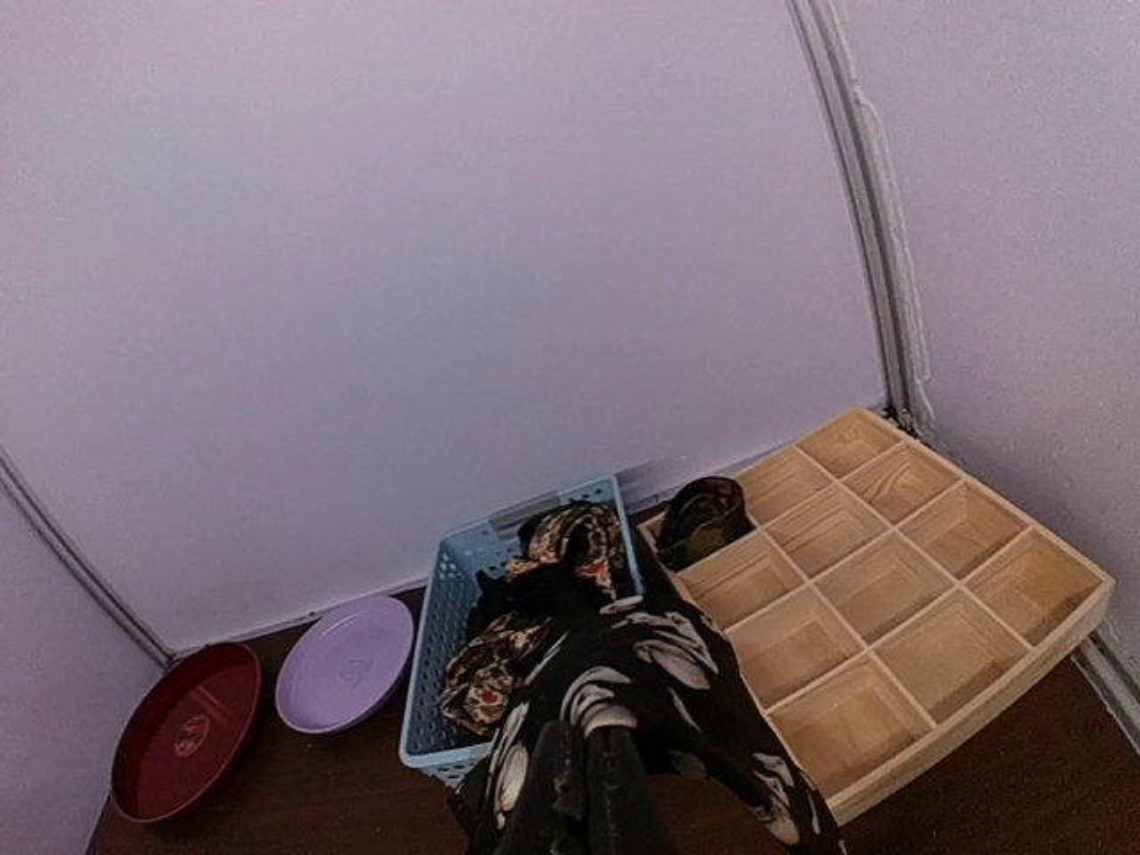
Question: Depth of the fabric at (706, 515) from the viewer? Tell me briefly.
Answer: The depth of the fabric at (706, 515) is 525 mm.

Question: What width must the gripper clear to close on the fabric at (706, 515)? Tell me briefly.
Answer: In reality, the fabric at (706, 515) is 88 mm wide.

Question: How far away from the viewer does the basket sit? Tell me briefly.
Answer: The basket appears at a camera distance of 428 mm.

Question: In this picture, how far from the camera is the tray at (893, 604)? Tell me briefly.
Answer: The camera is separated from the tray at (893, 604) by 405 mm.

